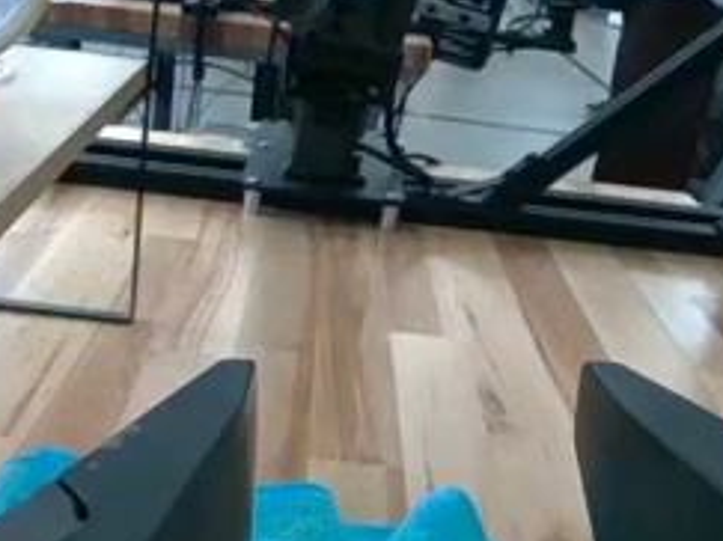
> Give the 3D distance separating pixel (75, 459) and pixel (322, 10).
About 38.3 centimeters.
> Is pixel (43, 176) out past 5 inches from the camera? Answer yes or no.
Yes
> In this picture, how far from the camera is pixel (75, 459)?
Depth: 39.1 centimeters.
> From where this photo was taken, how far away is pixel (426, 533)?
Close to 37.2 centimeters.
